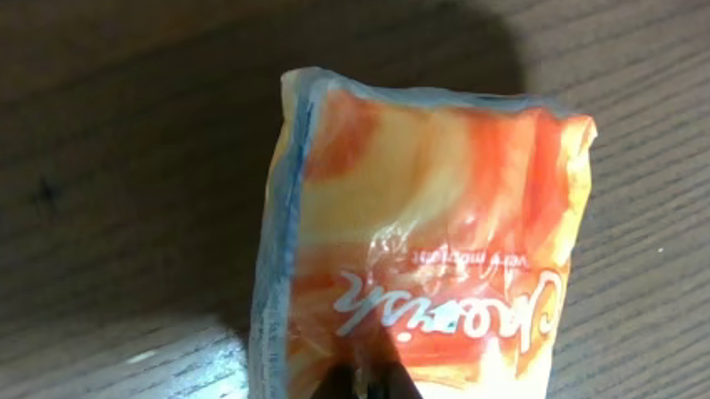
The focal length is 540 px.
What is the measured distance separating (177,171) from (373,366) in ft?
0.158

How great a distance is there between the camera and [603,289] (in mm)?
127

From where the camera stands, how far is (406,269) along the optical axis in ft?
0.263

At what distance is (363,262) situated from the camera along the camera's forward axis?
0.258 ft

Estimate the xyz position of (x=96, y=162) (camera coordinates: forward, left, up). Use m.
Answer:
(0.093, 0.045, 0.006)

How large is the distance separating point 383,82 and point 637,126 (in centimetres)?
5.9

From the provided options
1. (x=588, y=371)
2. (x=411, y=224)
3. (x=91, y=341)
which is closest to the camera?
(x=411, y=224)

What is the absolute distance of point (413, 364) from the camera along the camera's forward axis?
0.279ft

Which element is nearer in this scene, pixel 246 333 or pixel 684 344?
pixel 246 333

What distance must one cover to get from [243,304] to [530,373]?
54 millimetres

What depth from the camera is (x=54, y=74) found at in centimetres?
8.8

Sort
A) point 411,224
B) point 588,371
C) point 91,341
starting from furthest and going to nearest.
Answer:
point 588,371, point 91,341, point 411,224

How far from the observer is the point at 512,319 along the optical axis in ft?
0.284

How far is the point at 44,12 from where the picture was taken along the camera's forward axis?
0.086 metres

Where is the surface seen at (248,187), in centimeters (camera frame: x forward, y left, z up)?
(10.1, 2.0, 0.2)

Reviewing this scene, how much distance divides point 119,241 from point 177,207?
0.012m

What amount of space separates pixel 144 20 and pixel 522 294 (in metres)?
0.076

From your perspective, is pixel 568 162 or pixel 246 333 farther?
pixel 246 333

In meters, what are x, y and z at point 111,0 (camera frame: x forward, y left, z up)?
(0.088, 0.040, 0.032)

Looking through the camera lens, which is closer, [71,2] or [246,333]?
[71,2]

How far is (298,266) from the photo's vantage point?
7.8 centimetres

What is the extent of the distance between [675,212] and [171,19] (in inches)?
4.60

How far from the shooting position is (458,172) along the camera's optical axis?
3.09 inches
